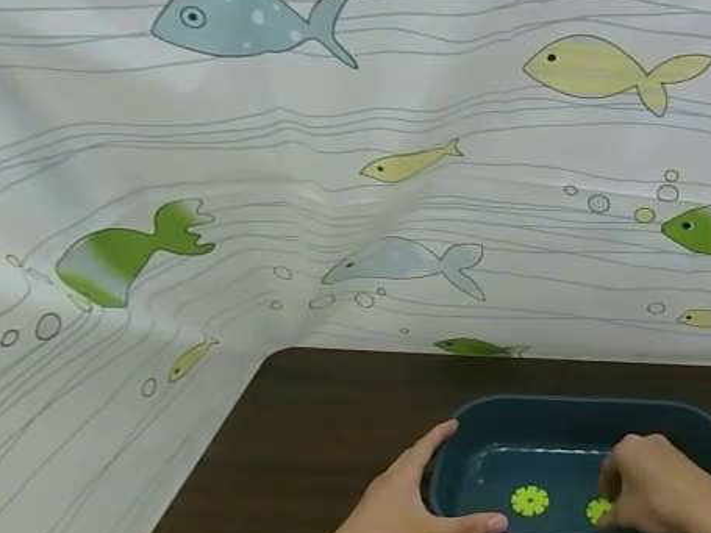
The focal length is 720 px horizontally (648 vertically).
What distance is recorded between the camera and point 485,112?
0.594 metres

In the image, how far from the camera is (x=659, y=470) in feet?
1.662

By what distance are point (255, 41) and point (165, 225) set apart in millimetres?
207

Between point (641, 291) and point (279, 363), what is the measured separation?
40.7 centimetres

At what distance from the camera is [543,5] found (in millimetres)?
520

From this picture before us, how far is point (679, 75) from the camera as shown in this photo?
0.531 metres

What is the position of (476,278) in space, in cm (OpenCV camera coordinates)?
(12.0, 1.2, 72.6)

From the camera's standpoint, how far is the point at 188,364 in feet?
2.320

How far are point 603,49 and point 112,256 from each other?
438mm

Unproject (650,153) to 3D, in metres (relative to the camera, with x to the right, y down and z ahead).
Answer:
(0.244, -0.108, 0.573)

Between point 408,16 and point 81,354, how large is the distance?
349mm

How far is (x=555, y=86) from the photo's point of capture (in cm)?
57.0

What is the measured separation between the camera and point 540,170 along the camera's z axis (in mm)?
622

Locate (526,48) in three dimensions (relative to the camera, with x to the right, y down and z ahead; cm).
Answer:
(13.0, -18.8, 55.1)

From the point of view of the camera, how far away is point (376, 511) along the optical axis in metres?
0.533

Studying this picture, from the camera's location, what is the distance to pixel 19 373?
20.77 inches
